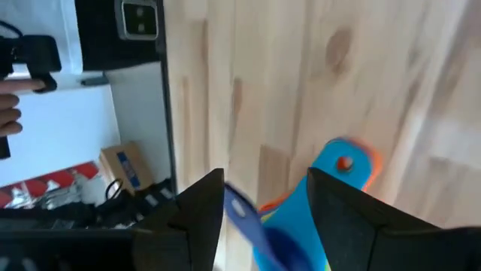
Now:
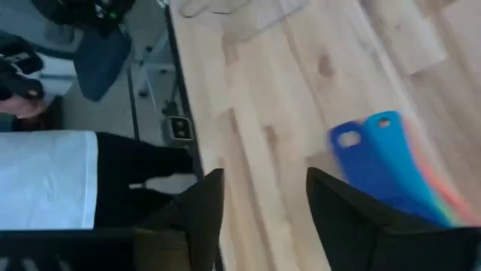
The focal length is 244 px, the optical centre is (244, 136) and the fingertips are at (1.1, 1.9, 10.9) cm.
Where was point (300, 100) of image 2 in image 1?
[284, 74]
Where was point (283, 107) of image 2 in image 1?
[262, 68]
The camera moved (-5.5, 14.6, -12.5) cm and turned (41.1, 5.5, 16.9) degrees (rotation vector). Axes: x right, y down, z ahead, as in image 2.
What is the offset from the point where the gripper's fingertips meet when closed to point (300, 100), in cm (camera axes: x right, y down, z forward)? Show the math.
Same point in image 1: (284, 74)
Lens distortion: small
Without the rotation = (284, 74) rotated by (-41.1, -5.5, -16.9) degrees = (268, 250)
Parallax in y = 250 - 100 = 150 px
Pixels from centre = 250 - 136 = 114 px
Depth = (focal length * move down - pixels from centre * move ahead) / parallax = (244 * 14.6 - 114 * (-12.5)) / 150 = (3562.4 - (-1425)) / 150 = 4987.4 / 150 = 33.2 cm
Right of the camera = (x - centre x) * depth / focal length = (300 - 244) * 33.2 / 244 = 7.6 cm
Down from the camera = (y - centre y) * depth / focal length = (100 - 136) * 33.2 / 244 = -4.9 cm
Offset = (right, down, depth) - fingertips = (7.6, -4.9, 33.2) - (1.1, 1.9, 10.9) = (6.5, -6.8, 22.3) cm
Between the fingers? no
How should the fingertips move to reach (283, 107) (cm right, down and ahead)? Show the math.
Same point in image 1: (262, 68)
Lens distortion: small
Without the rotation = (262, 68) rotated by (-41.1, -5.5, -16.9) degrees = (244, 251)
Parallax in y = 251 - 107 = 144 px
Pixels from centre = 251 - 136 = 115 px
Depth = (focal length * move down - pixels from centre * move ahead) / parallax = (244 * 14.6 - 115 * (-12.5)) / 144 = (3562.4 - (-1437.5)) / 144 = 4999.9 / 144 = 34.7 cm
Right of the camera = (x - centre x) * depth / focal length = (283 - 244) * 34.7 / 244 = 5.5 cm
Down from the camera = (y - centre y) * depth / focal length = (107 - 136) * 34.7 / 244 = -4.1 cm
Offset = (right, down, depth) - fingertips = (5.5, -4.1, 34.7) - (1.1, 1.9, 10.9) = (4.4, -6.0, 23.8) cm
Between the fingers? no
